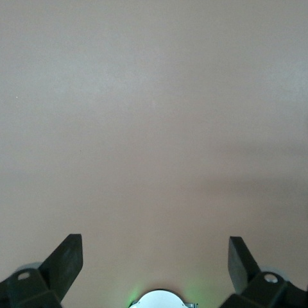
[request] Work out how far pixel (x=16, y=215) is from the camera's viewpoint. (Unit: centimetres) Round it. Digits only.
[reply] 71
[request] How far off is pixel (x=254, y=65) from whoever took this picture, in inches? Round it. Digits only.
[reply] 23
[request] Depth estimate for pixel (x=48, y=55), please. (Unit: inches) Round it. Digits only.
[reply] 25
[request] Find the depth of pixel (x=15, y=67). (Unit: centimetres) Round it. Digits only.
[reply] 64
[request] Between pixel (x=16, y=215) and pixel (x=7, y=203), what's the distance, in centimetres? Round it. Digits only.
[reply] 4
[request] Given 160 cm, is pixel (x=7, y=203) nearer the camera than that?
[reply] yep
